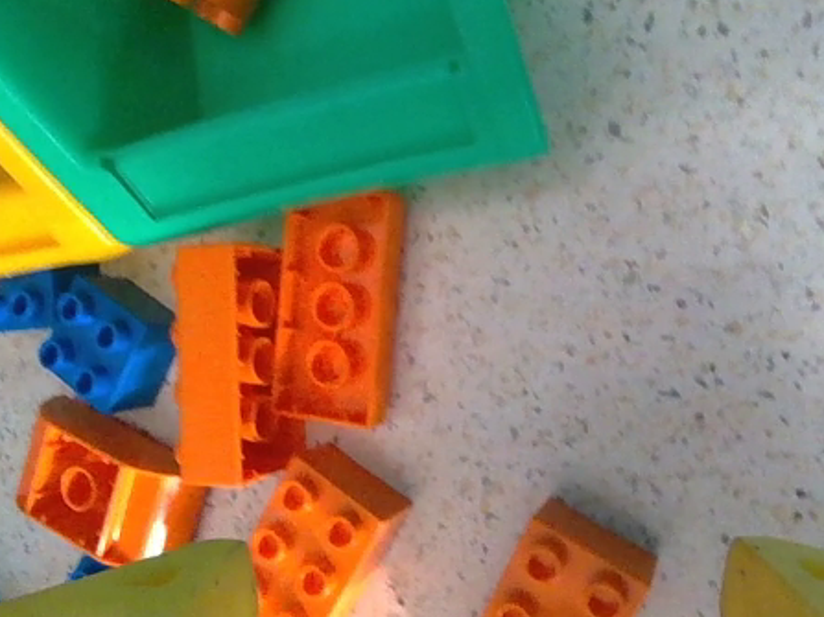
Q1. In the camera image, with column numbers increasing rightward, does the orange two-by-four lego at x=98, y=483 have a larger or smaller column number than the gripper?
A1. smaller

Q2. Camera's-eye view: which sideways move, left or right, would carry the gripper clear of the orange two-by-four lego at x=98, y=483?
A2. right

